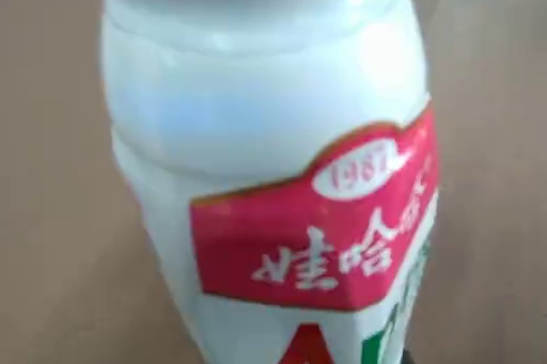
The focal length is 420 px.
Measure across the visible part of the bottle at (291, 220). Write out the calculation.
Actual size ~ 5.1 cm
Opposite edges: (143, 220), (433, 220)
Size in the image = 433 - 143 = 290 px
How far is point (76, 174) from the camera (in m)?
0.276
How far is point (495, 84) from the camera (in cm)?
33.4
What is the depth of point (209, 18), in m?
0.049
